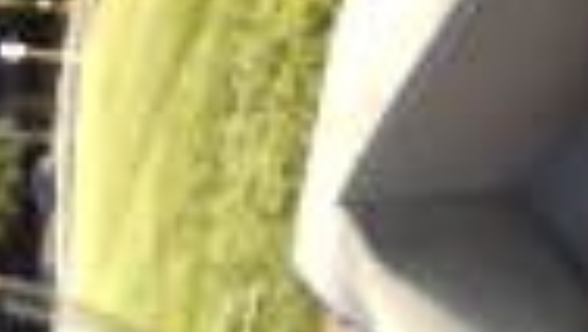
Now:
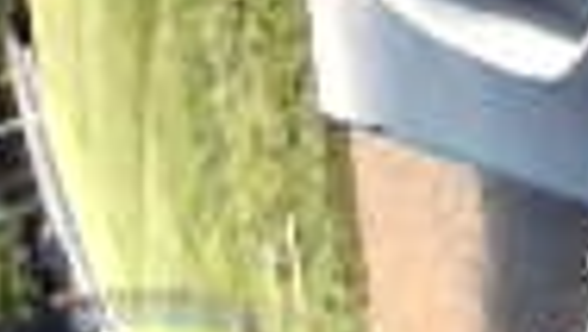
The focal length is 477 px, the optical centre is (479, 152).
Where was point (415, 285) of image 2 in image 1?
out of view
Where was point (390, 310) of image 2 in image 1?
out of view
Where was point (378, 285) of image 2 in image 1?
out of view
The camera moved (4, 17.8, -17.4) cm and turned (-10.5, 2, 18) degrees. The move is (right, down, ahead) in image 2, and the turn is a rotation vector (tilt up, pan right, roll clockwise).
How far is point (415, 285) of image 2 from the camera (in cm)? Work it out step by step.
Match in image 1: out of view, so can't triangulate
Depth by eye ≈ 171.5 cm
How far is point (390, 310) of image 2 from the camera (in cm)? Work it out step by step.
Match in image 1: out of view, so can't triangulate
Depth by eye ≈ 187.2 cm
